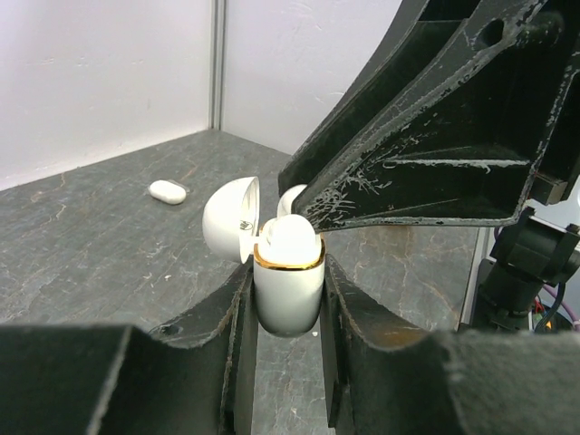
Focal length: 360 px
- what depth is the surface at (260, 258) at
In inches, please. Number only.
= 4.2
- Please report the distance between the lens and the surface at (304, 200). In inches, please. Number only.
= 4.8
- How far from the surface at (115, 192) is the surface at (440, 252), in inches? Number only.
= 22.5
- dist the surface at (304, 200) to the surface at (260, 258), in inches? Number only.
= 1.1
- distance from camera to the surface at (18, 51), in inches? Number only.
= 21.8
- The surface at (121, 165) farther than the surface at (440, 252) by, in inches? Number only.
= 3.8
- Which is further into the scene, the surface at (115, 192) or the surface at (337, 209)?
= surface at (115, 192)
